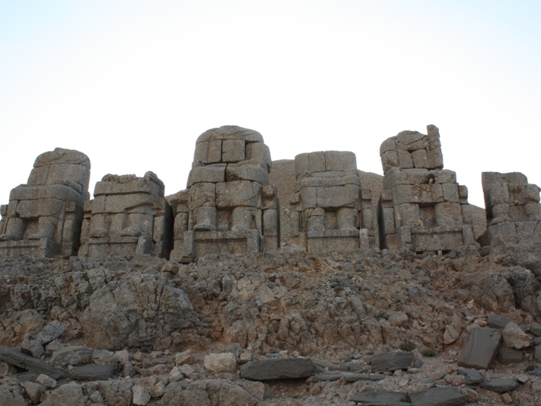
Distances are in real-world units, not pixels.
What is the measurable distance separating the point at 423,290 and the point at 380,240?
4128 millimetres

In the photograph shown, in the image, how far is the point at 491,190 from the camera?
12165mm

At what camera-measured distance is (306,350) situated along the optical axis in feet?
24.4

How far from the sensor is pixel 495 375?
6252 mm

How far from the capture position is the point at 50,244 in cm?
1207

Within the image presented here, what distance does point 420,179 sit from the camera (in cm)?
1213

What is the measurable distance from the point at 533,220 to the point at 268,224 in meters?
5.73

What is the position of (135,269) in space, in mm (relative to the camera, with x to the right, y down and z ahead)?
(-2372, 1160, 9629)

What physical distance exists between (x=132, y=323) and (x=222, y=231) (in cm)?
401

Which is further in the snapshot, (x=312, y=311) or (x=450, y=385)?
(x=312, y=311)

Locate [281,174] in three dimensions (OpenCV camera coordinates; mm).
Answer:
(729, -1970, 37274)

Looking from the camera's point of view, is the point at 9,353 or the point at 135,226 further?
the point at 135,226

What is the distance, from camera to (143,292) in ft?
27.1

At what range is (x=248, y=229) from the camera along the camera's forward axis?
1146 centimetres

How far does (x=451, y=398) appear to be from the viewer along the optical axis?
18.4 ft

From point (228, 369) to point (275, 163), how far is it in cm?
3228

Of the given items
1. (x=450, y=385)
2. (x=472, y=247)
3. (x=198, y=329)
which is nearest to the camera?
(x=450, y=385)

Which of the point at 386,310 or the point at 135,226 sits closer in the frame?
the point at 386,310

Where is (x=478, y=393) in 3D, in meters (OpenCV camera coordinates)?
(2.25, 2.06, 5.88)

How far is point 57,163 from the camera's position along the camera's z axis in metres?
13.4

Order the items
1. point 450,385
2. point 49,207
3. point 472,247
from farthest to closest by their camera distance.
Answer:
point 49,207 > point 472,247 > point 450,385

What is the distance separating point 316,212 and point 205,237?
8.04 feet

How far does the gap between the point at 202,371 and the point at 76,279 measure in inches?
123
